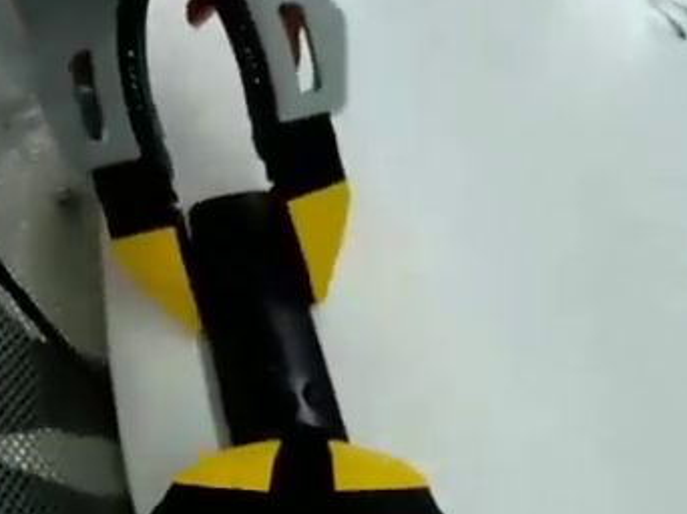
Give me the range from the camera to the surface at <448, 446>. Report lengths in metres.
around 0.142 m

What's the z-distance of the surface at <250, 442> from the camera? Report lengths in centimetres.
around 12.1 cm

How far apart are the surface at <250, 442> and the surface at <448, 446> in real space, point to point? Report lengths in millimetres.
around 72 mm

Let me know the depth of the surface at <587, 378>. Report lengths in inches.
around 6.3 in

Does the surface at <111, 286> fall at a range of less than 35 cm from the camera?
yes

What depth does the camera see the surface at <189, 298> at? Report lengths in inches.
around 5.2 in

